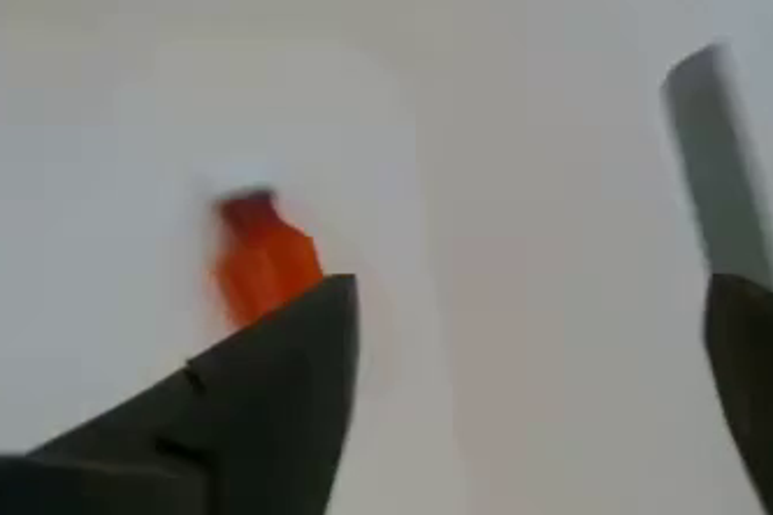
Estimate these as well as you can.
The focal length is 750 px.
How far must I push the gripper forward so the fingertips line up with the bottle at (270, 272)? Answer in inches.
Around 8.1 inches forward.

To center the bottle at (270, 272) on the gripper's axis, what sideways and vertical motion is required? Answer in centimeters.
It's 9.5 centimeters to the left and 10.5 centimeters down in the gripper's frame.

